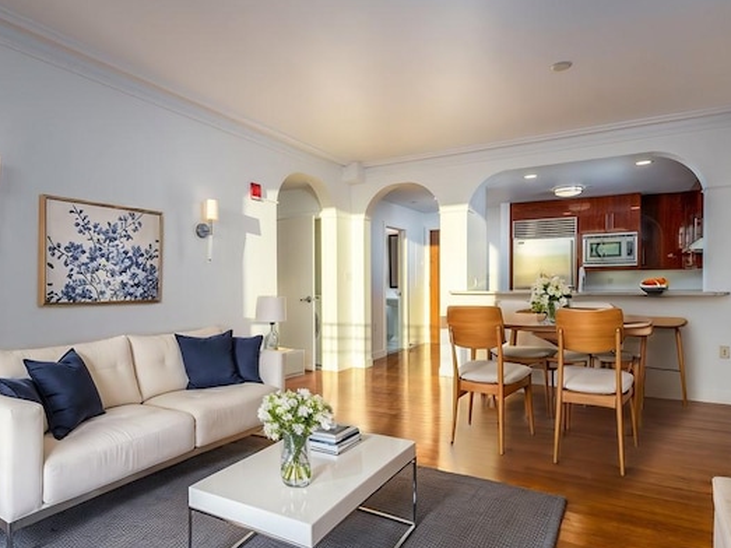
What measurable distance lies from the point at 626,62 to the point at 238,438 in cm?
372

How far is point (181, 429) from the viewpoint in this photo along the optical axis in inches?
103

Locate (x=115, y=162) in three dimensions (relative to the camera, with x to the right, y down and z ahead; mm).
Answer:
(-1795, -796, 3384)

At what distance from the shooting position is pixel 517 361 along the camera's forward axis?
13.2ft

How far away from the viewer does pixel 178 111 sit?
3857mm

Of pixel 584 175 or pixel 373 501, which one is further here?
pixel 584 175

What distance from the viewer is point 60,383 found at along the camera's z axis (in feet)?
7.76

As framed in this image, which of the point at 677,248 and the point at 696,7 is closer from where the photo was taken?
the point at 696,7

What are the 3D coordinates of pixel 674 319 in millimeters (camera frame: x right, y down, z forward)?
(2801, 414, 4352)

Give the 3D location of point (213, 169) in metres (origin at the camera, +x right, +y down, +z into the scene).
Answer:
(-1.35, -0.92, 4.18)

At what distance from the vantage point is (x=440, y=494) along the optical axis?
8.26ft

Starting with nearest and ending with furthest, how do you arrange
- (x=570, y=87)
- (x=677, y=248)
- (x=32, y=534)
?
1. (x=32, y=534)
2. (x=570, y=87)
3. (x=677, y=248)

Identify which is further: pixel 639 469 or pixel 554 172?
pixel 554 172

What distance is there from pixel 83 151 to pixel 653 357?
17.2 ft

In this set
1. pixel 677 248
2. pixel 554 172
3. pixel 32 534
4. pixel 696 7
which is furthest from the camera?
pixel 677 248

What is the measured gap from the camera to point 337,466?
6.56ft

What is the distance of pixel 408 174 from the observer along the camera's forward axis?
5.88 meters

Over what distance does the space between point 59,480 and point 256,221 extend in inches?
117

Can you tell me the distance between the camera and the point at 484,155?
213 inches

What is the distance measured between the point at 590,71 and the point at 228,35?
8.42ft

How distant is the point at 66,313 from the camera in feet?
10.0

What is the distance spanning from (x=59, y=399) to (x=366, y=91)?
117 inches

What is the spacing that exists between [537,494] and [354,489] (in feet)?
4.13
